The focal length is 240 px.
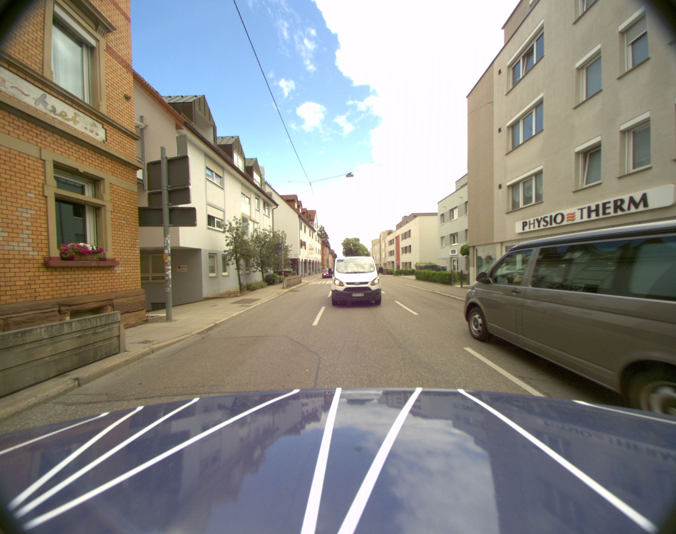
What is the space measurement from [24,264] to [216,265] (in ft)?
34.4

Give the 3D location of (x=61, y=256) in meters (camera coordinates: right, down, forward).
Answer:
(-5.75, -0.27, 4.92)

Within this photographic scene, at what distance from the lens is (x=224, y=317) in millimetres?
8378

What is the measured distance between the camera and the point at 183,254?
13.1 meters

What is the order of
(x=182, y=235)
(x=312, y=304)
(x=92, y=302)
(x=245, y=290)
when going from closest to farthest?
(x=92, y=302)
(x=312, y=304)
(x=182, y=235)
(x=245, y=290)

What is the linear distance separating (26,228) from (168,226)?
2.97 metres

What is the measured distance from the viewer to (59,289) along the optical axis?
16.0ft

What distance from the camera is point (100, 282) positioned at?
571 centimetres

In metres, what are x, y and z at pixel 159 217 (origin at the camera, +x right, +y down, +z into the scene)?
(-5.53, -1.60, 7.29)

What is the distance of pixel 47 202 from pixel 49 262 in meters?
1.19

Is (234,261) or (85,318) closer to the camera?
(85,318)

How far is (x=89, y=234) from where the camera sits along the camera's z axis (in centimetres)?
570

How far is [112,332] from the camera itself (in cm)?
420

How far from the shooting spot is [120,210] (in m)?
6.25

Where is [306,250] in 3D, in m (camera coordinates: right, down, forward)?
(-5.53, -3.12, 39.67)

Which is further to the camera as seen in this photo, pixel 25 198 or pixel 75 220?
pixel 75 220

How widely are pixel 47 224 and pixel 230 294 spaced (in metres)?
10.8

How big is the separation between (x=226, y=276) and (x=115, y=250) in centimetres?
970

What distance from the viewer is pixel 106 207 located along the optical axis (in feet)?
19.4

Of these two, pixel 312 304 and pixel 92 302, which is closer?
pixel 92 302

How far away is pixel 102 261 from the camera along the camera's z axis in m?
5.76

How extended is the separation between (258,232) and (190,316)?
36.1 ft

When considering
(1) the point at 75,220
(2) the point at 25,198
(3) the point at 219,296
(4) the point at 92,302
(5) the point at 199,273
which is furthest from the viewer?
(3) the point at 219,296
